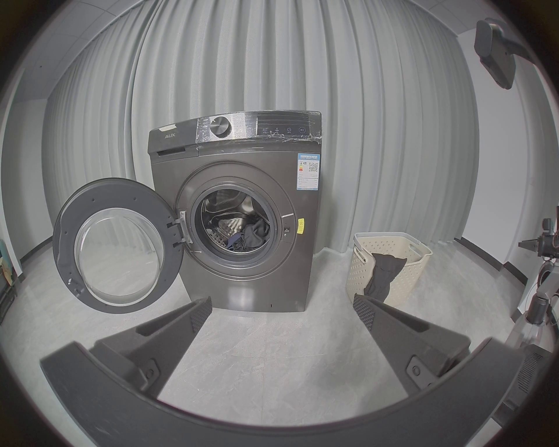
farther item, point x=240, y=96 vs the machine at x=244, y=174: point x=240, y=96
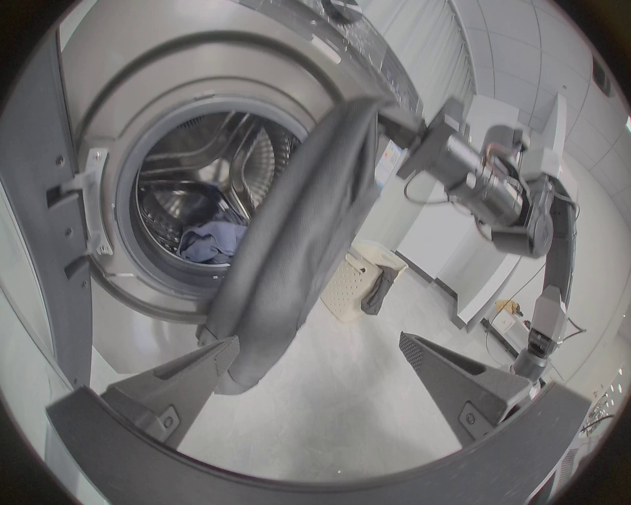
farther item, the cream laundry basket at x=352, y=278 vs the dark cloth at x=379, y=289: cream laundry basket
